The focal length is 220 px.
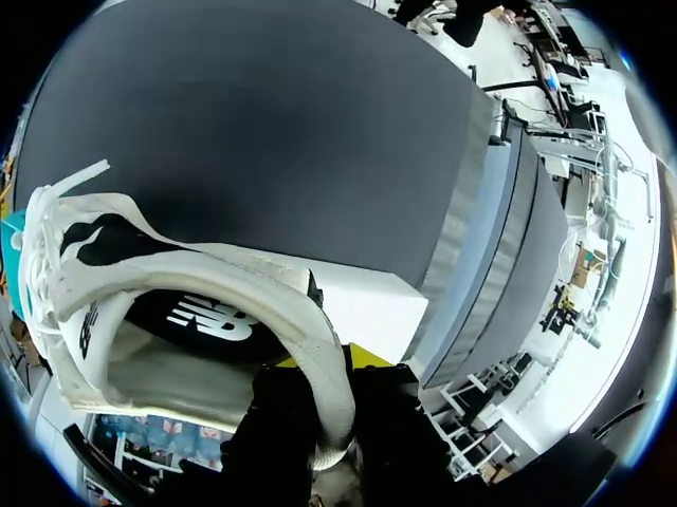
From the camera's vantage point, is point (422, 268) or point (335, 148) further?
point (422, 268)

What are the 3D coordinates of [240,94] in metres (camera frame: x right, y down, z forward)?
(-0.180, -0.309, 0.306)

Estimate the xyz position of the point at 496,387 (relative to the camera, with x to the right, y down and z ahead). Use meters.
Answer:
(2.120, 1.700, 2.021)

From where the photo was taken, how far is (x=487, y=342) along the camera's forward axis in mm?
970

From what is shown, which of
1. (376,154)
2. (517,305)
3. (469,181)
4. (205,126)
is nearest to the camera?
(205,126)

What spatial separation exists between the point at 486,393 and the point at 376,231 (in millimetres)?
2986

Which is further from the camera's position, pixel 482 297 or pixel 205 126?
pixel 482 297

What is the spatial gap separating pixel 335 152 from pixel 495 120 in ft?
5.12

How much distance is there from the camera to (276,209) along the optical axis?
0.41 meters

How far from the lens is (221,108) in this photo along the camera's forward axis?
30.5 centimetres

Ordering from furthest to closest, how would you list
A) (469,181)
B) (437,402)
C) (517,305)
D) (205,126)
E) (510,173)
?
1. (437,402)
2. (517,305)
3. (510,173)
4. (469,181)
5. (205,126)

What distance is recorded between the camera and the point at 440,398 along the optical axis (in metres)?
2.81

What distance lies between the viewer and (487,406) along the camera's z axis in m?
1.98

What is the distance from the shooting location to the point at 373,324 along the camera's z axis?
400 millimetres

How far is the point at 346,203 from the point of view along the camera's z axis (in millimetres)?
452

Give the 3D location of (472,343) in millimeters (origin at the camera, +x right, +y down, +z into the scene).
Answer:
(668, 419, 897)

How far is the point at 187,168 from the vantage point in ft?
1.06

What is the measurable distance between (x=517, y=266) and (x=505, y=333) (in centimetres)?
51.2

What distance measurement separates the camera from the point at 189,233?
1.196ft

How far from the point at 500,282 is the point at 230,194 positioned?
105.9 centimetres

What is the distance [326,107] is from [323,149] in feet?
0.30

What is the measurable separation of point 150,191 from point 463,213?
0.79 meters

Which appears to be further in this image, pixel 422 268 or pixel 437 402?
pixel 437 402
